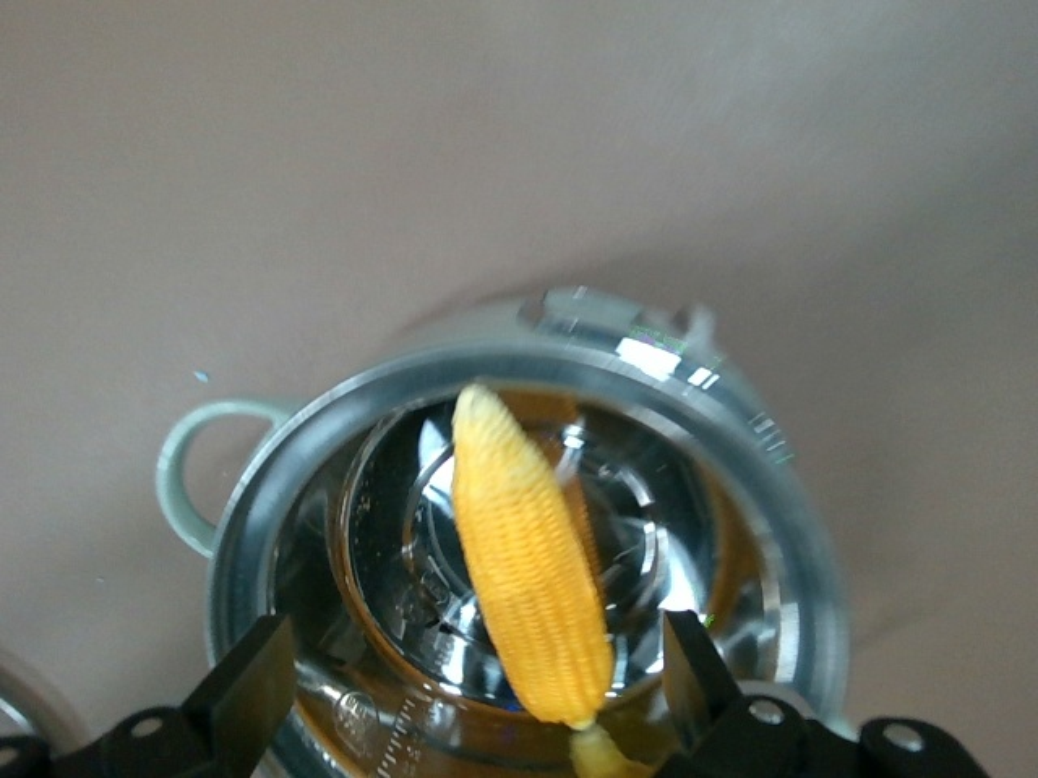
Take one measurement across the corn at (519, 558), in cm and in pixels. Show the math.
Real size ~ 4.3 cm
Edge pixels: (471, 574), (579, 540)
Apparent size = sqrt((579 - 471)**2 + (574 - 540)**2) = 113 px
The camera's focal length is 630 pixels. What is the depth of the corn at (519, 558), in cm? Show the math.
Depth = focal length * real size / apparent size = 630 * 4.3 / 113 = 24.0 cm
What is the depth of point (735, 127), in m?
0.295
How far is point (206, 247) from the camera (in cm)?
33.8
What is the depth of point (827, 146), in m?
0.292
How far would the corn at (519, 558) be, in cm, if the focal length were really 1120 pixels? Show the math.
Depth = focal length * real size / apparent size = 1120 * 4.3 / 113 = 42.6 cm
